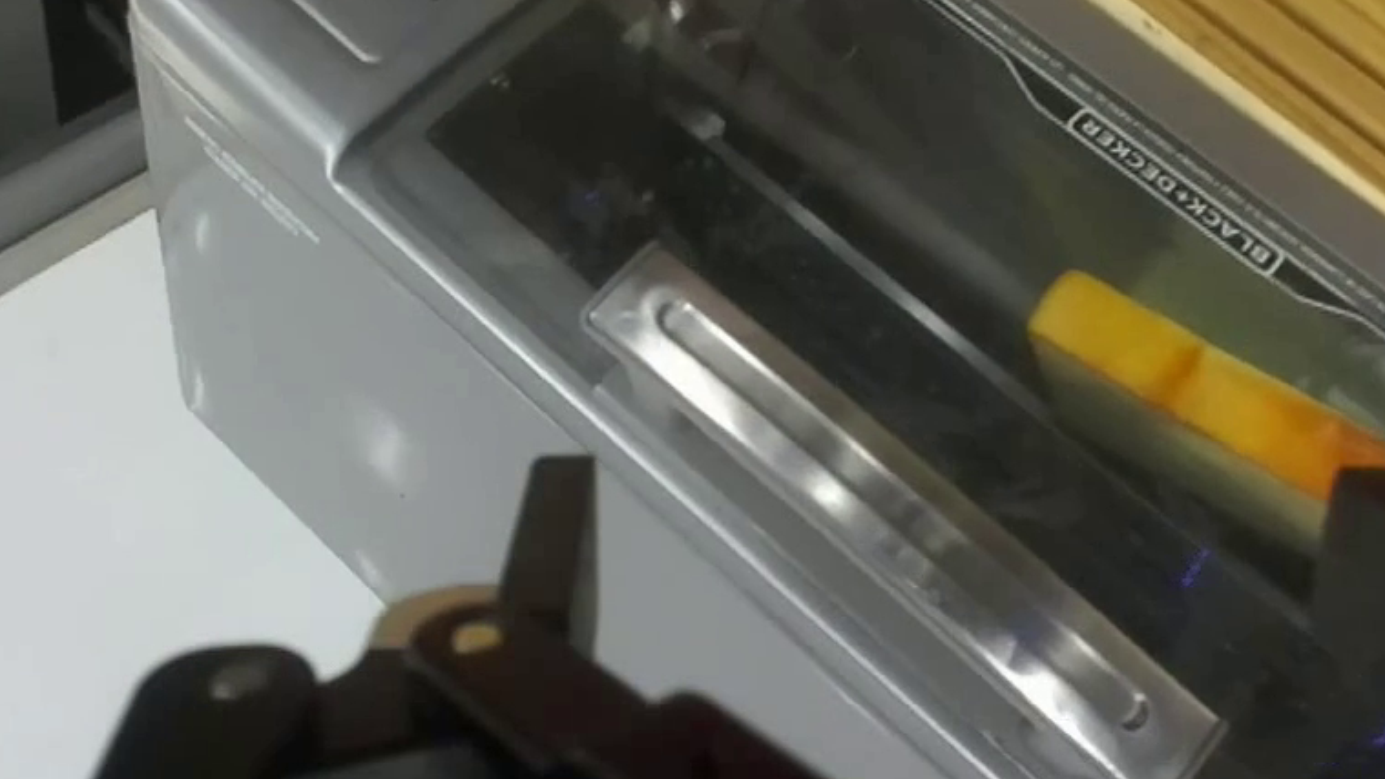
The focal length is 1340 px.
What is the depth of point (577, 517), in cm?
14.0
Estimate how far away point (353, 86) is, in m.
0.30
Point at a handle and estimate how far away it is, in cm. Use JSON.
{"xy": [898, 522], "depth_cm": 22.6}
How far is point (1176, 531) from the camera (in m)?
0.31
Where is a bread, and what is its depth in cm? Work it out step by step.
Location: (1203, 400)
Endpoints: (1257, 528), (1325, 405)
Size in pixels = √((1325 − 1257)² + (528 − 405)²) = 141 px
Actual size ≈ 3.2 cm
Depth = focal length × actual size ÷ size in pixels = 1340 × 3.2 ÷ 141 = 30.4 cm
